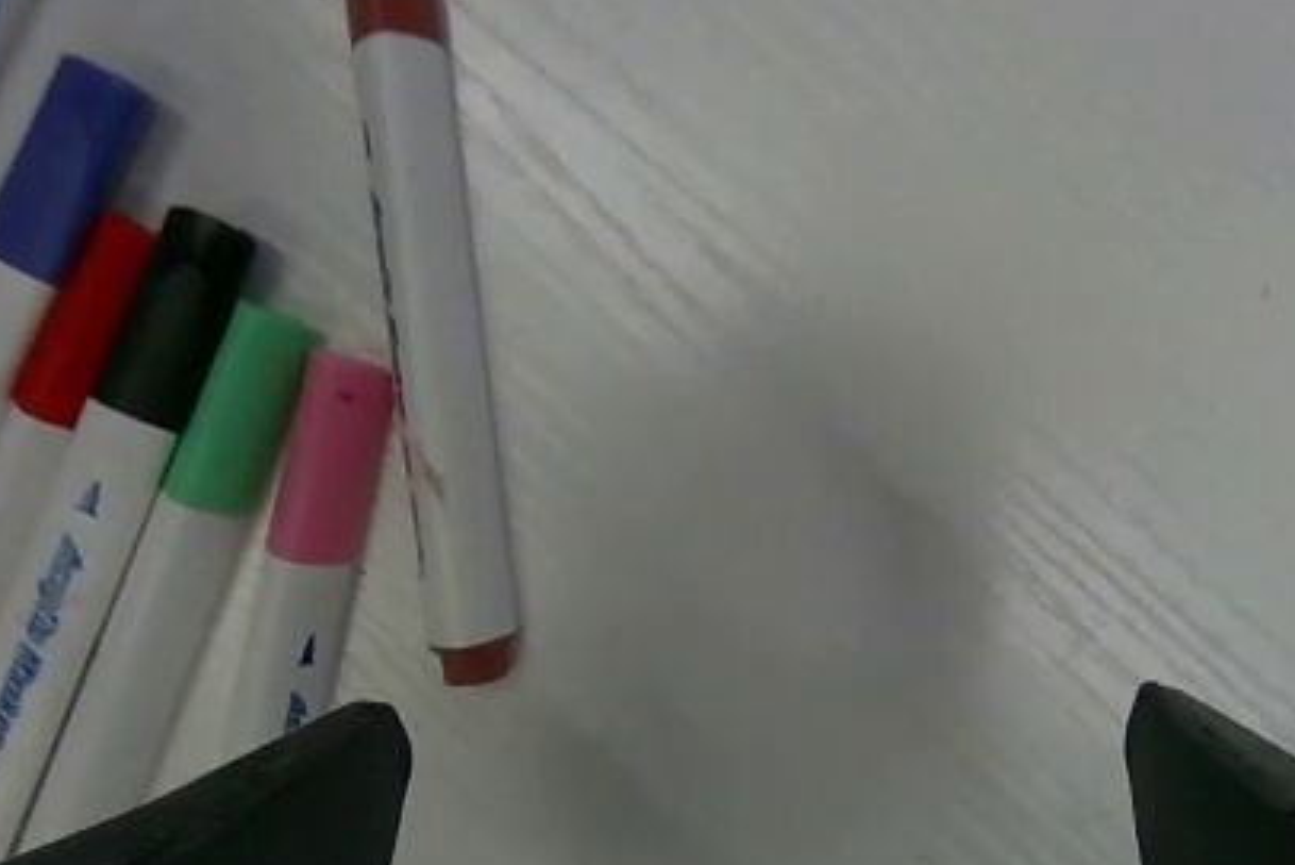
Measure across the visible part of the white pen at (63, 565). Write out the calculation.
Actual size ≈ 1.3 cm
Edges: (28, 550), (116, 587)
Apparent size = √((116 − 28)² + (587 − 550)²) = 95 px
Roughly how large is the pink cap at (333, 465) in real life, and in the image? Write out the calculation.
Actual size ≈ 3.1 cm
Edges: (312, 563), (356, 361)
Apparent size = √((356 − 312)² + (563 − 361)²) = 207 px
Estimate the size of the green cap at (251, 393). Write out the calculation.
Actual size ≈ 3.0 cm
Edges: (205, 511), (283, 315)
Apparent size = √((283 − 205)² + (511 − 315)²) = 211 px
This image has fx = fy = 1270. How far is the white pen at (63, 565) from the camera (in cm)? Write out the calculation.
Depth = focal length × actual size / apparent size = 1270 × 1.3 / 95 = 17.4 cm
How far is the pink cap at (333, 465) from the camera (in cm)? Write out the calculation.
Depth = focal length × actual size / apparent size = 1270 × 3.1 / 207 = 19.0 cm
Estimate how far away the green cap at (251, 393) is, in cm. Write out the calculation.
Depth = focal length × actual size / apparent size = 1270 × 3.0 / 211 = 18.1 cm
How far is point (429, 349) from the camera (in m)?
0.185
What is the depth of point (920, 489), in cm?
19.3
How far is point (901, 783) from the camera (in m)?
0.200
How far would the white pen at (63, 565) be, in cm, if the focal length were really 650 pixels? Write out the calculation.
Depth = focal length × actual size / apparent size = 650 × 1.3 / 95 = 8.9 cm
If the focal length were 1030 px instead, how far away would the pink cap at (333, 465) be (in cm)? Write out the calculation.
Depth = focal length × actual size / apparent size = 1030 × 3.1 / 207 = 15.4 cm
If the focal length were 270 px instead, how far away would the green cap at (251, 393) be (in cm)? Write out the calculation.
Depth = focal length × actual size / apparent size = 270 × 3.0 / 211 = 3.8 cm
